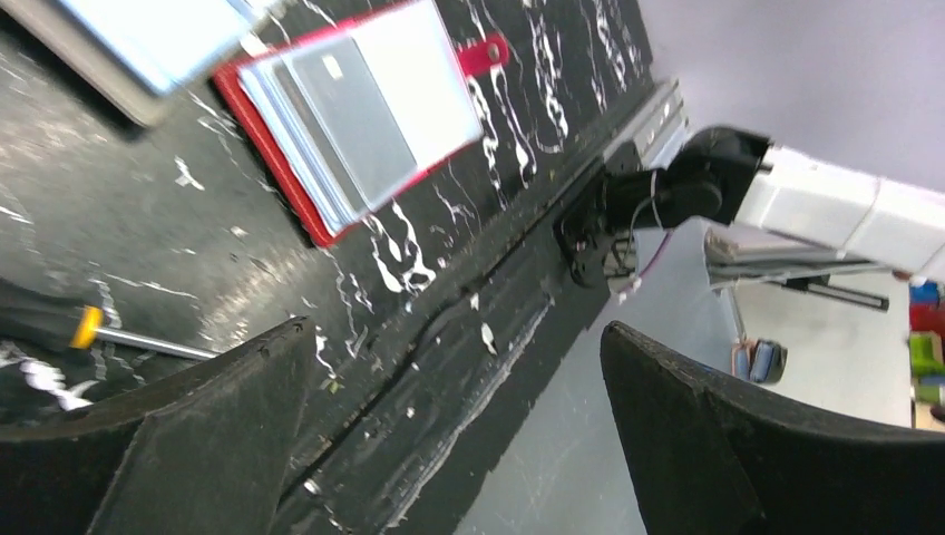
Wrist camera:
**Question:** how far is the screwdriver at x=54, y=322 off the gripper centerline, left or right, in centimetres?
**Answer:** left by 15.0

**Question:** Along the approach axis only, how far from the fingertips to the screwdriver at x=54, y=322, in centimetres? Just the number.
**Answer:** 1.7

